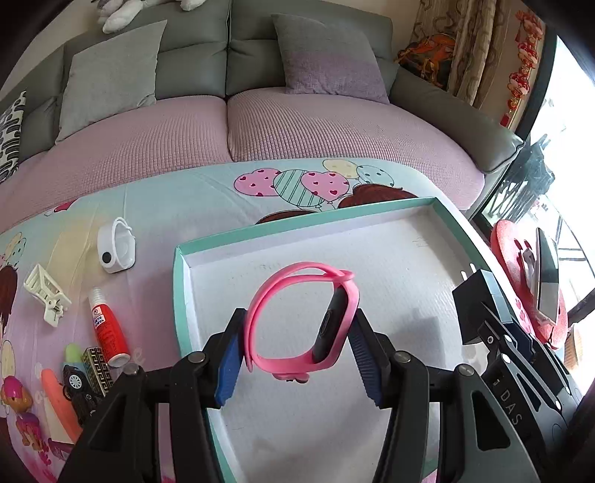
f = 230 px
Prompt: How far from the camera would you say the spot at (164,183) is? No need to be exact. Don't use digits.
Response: twenty-six centimetres

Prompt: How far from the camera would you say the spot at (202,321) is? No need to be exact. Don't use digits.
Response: sixteen centimetres

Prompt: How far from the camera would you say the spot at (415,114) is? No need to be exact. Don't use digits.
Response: seventy-two centimetres

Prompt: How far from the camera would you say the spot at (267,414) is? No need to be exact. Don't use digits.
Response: thirteen centimetres

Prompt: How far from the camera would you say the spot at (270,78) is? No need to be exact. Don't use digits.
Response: sixty-two centimetres

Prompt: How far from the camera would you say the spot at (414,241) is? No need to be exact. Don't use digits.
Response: twenty-three centimetres

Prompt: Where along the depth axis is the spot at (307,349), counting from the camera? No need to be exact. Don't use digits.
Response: sixteen centimetres

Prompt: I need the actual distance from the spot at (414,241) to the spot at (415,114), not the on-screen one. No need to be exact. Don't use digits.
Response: eighty-three centimetres

